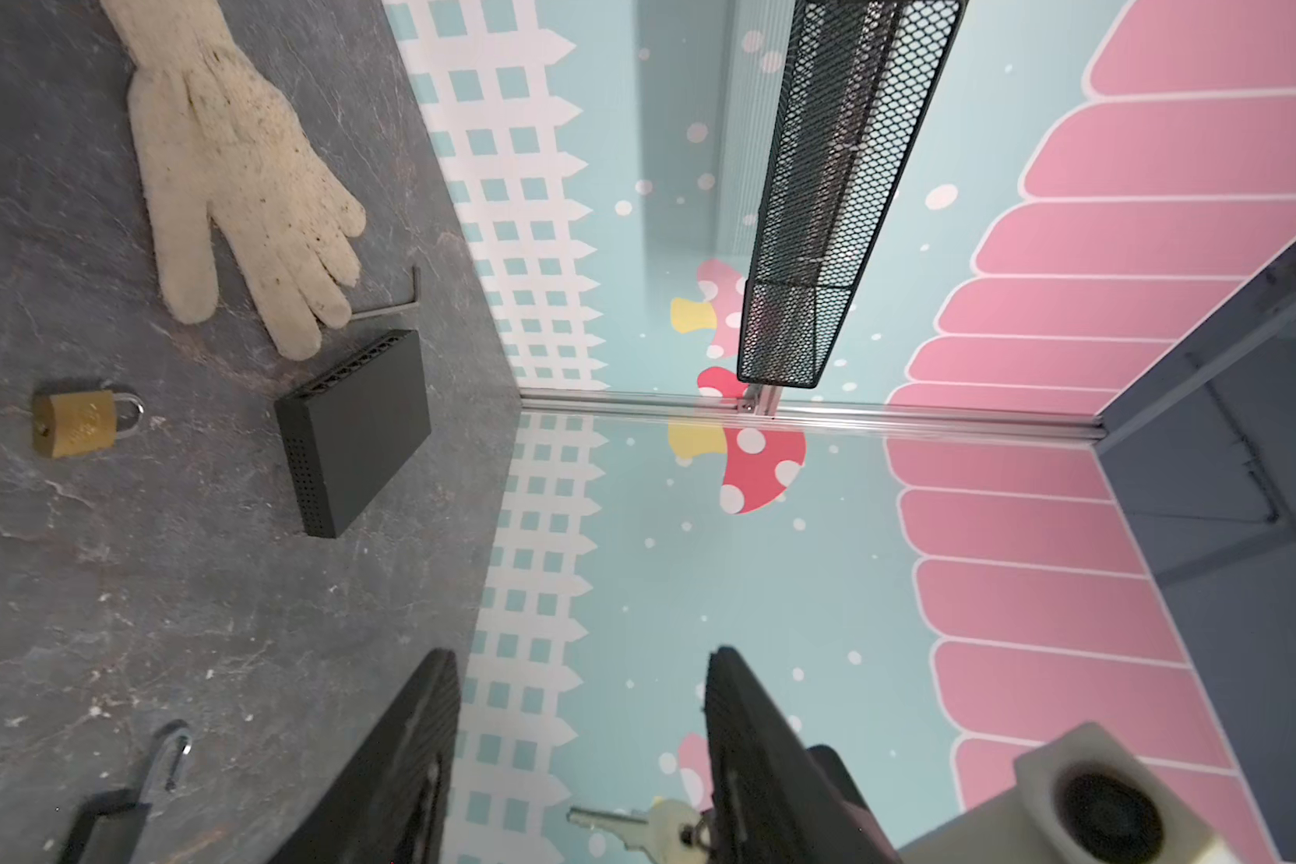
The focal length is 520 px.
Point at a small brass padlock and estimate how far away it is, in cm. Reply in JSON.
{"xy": [78, 428], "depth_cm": 22.0}
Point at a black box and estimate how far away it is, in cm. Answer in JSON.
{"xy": [353, 421], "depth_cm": 39.0}
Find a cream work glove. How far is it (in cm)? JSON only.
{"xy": [228, 161], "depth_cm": 29.0}
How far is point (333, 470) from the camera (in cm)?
36.9
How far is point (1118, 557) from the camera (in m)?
0.733
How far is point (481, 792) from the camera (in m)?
0.681
